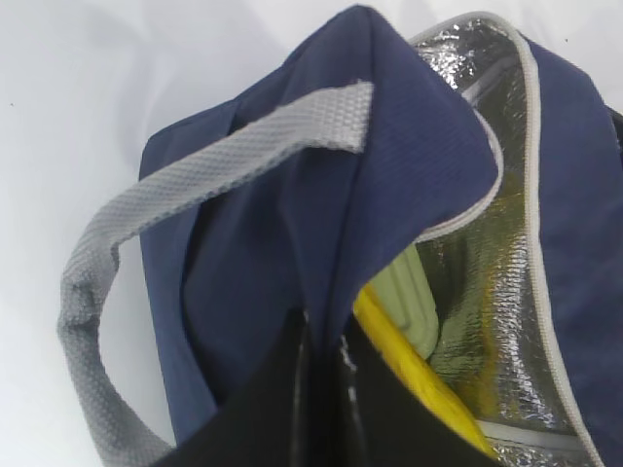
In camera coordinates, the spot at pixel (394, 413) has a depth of 7.4cm.
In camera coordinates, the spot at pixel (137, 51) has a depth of 32.7cm.
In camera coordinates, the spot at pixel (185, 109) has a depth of 33.3cm.
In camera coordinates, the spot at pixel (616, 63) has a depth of 57.8cm.
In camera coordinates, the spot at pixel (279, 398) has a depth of 7.8cm.
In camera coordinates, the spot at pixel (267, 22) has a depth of 37.7cm.
